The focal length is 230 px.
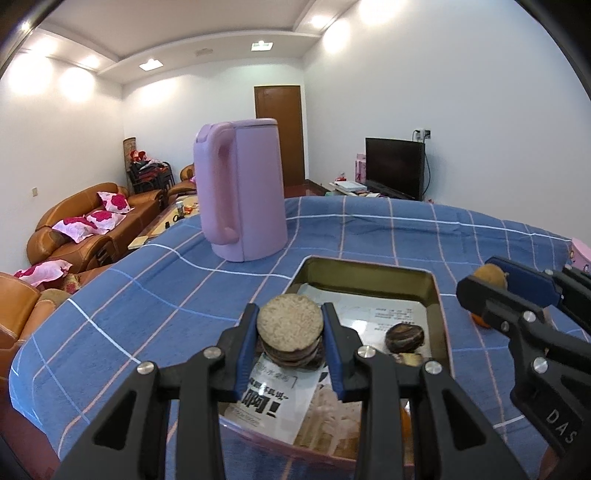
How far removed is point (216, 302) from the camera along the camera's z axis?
26.1 cm

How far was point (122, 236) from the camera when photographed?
5.628 ft

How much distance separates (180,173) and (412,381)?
174.23 inches

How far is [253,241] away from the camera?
343mm

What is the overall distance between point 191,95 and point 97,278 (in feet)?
14.241

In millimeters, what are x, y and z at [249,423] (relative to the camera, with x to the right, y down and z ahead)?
(-29, 123, 127)

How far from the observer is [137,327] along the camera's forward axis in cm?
20.9

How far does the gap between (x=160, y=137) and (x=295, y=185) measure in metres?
2.852

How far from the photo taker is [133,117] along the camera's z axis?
2944mm

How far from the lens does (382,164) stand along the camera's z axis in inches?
69.37

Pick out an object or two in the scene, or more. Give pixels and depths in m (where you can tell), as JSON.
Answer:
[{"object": "paper-lined tin tray", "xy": [369, 263]}, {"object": "blue checked tablecloth", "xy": [177, 281], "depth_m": 0.296}, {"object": "tall pink kettle", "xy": [242, 192], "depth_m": 0.303}, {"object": "orange", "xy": [405, 425]}]

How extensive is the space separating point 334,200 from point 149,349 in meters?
0.392

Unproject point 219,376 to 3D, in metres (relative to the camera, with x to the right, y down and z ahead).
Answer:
(-0.025, 0.045, 0.070)

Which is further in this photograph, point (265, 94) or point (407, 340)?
point (265, 94)

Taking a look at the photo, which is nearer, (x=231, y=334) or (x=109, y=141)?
(x=231, y=334)

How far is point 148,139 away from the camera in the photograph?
323.2cm

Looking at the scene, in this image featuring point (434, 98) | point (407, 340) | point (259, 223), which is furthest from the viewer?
point (434, 98)

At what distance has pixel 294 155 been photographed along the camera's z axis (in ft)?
13.484
